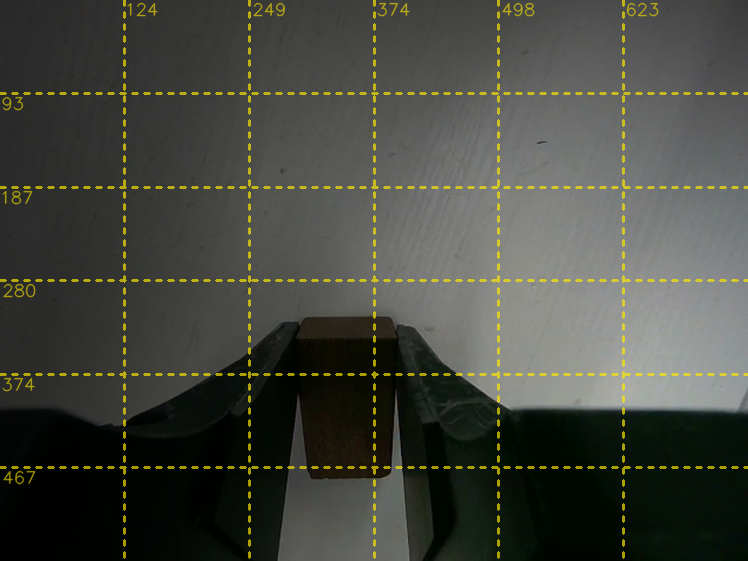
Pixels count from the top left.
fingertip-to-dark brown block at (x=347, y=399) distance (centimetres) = 2.1
